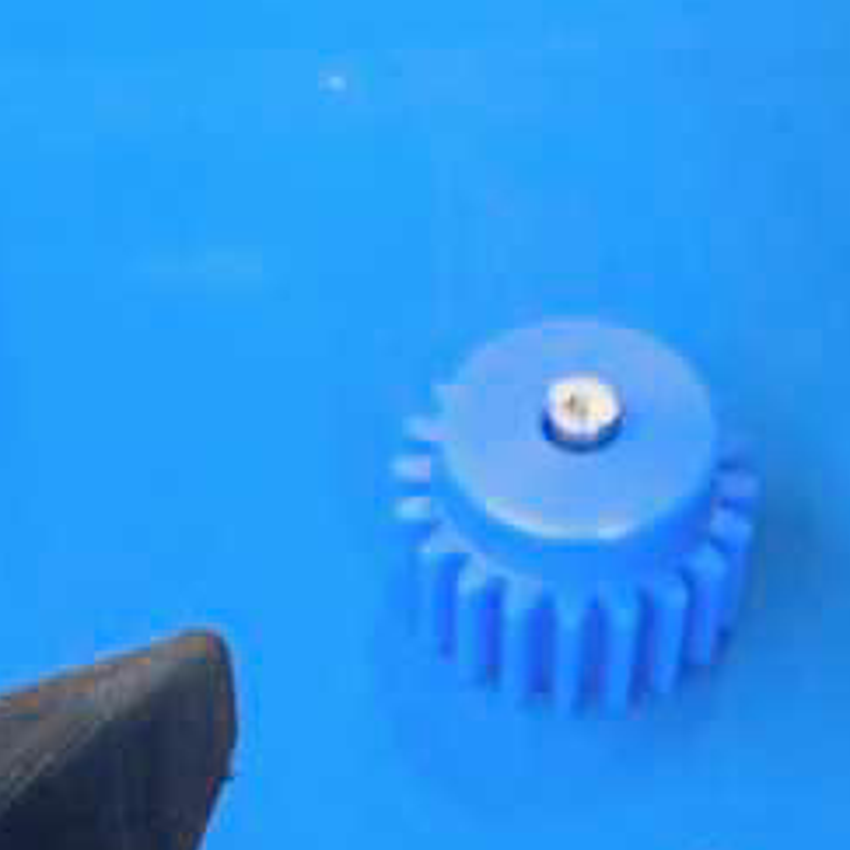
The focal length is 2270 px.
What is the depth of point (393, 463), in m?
0.43
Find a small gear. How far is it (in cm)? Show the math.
Position in the image: (571, 484)
Endpoints: (577, 323), (577, 704)
Apparent size = 704 - 323 = 381 px
Real size ≈ 6.7 cm
Depth = focal length × real size / apparent size = 2270 × 6.7 / 381 = 39.9 cm
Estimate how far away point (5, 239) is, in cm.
46.1
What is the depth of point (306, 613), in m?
0.41
